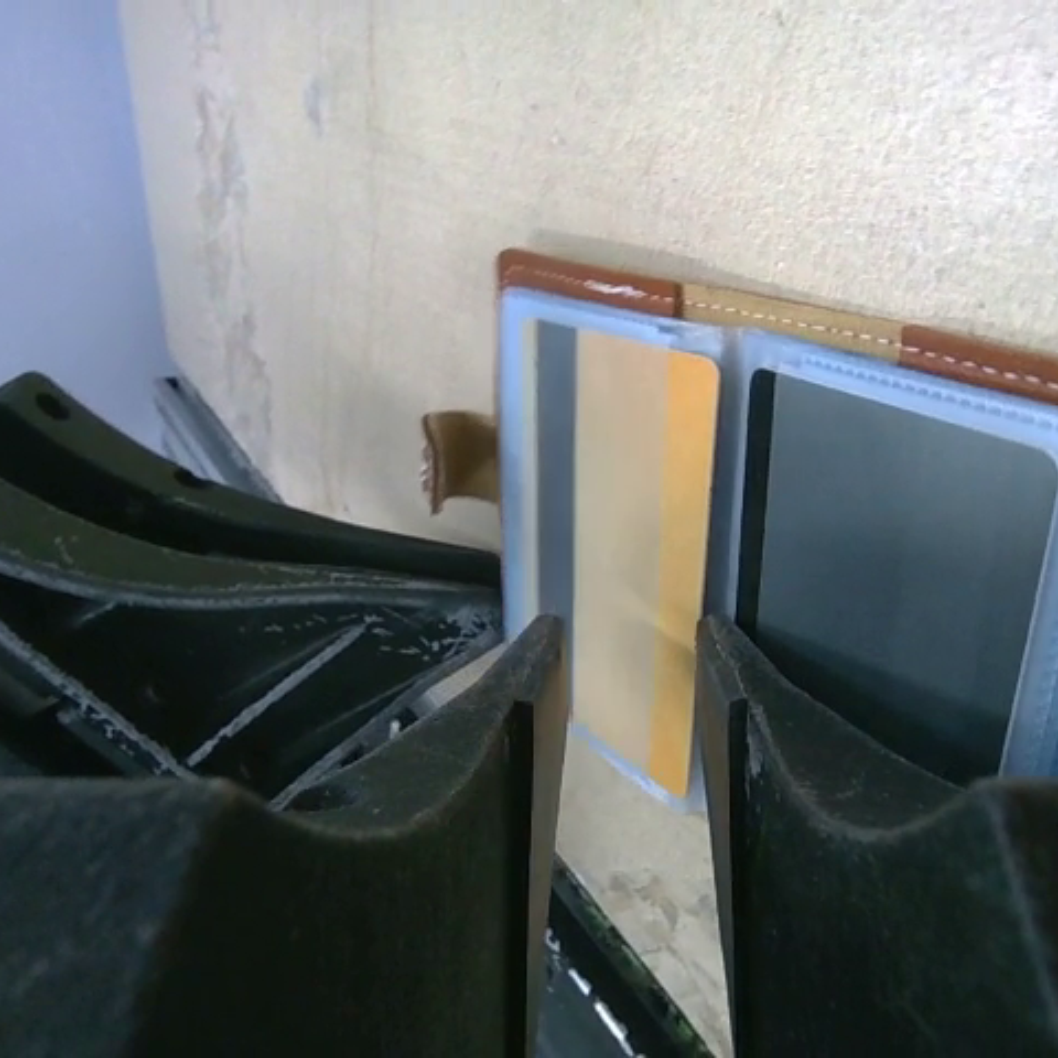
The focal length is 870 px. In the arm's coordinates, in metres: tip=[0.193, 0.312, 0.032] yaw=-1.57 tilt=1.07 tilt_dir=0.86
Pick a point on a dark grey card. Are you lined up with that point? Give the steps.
Dark grey card: pixel (895, 527)
Going straight down, the gripper lands at: (674, 620)
Gap right in the picture ~ 0.046 m
Gap up in the picture ~ 0.027 m
Picture right, in the arm's axes = (cos(yaw), sin(yaw)) = (cos(-1.57), sin(-1.57)) = (0.001, -1.000)
Picture up, in the arm's axes = (-sin(yaw), cos(yaw)) = (1.000, 0.001)
Move = gap right * picture right + gap up * picture up = 0.046 * (0.001, -1.000) + 0.027 * (1.000, 0.001) = (0.027, -0.046) m
Target = tip + move = (0.193, 0.312) + (0.027, -0.046) = (0.220, 0.266) m
Length of the move = sqrt(0.027**2 + (-0.046)**2) = 0.053 m
Lined up (within 0.02 m)? 0.053 >= 0.02, so no
